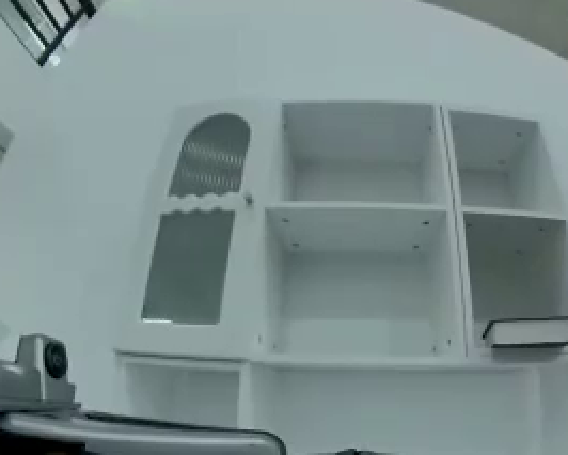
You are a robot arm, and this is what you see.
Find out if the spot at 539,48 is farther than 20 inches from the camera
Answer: Yes.
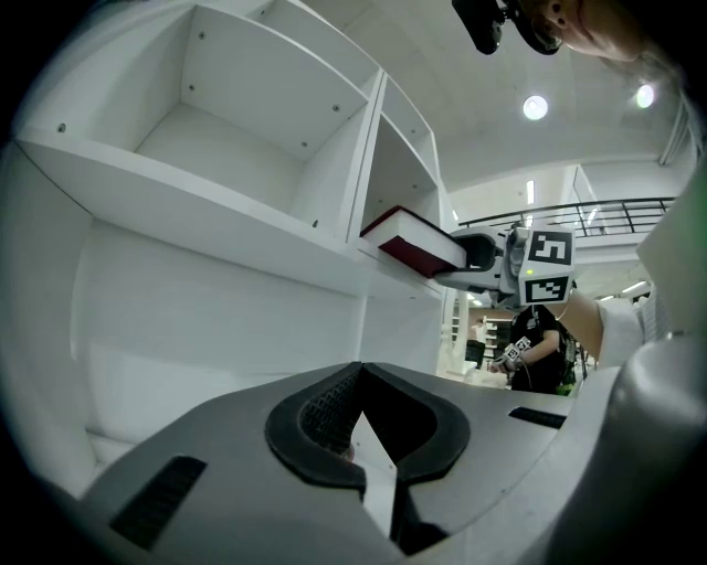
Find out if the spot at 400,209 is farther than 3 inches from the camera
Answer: Yes.
